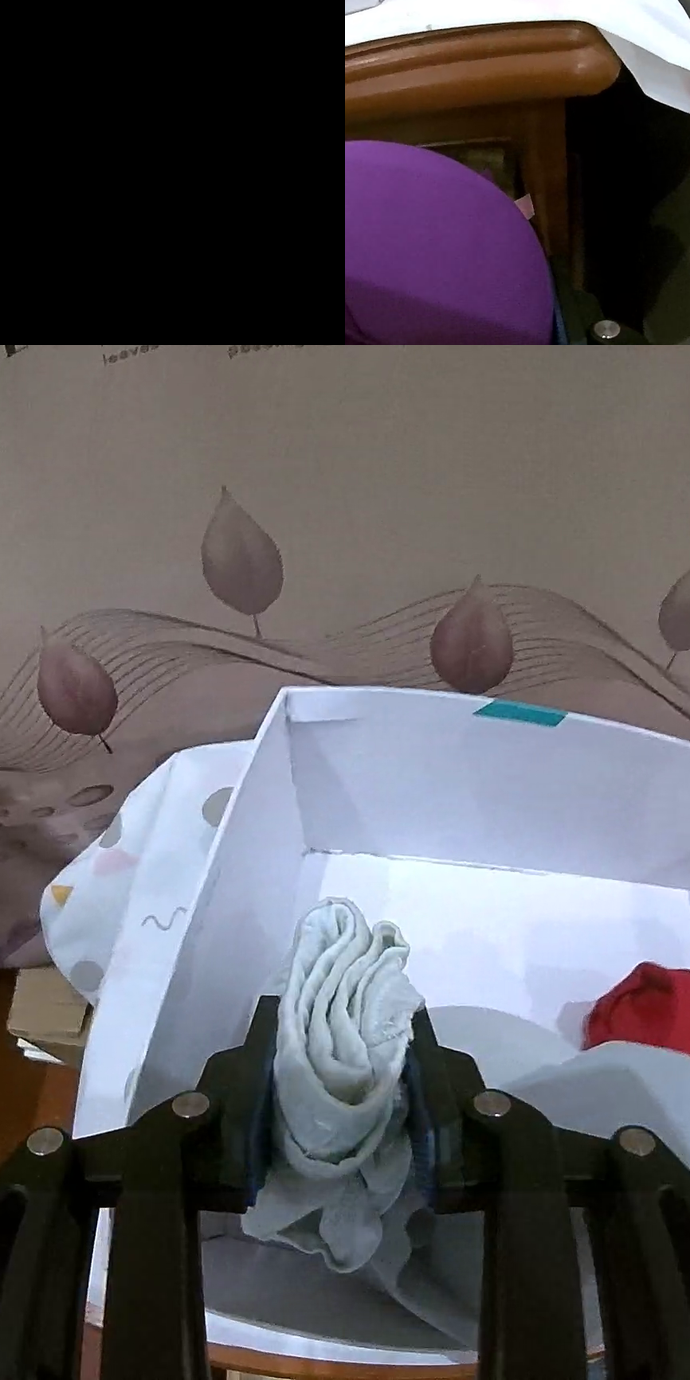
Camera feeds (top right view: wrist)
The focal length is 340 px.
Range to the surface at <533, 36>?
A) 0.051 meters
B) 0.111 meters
B
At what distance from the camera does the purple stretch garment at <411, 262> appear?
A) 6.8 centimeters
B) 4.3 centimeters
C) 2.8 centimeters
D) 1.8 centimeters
A
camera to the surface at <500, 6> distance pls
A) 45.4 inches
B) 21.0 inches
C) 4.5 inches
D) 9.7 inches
C
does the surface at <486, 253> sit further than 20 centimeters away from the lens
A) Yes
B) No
B
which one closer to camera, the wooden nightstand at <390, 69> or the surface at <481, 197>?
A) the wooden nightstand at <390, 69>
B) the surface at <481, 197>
B
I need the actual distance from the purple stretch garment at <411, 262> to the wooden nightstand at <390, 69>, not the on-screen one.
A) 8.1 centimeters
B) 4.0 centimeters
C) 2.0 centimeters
A
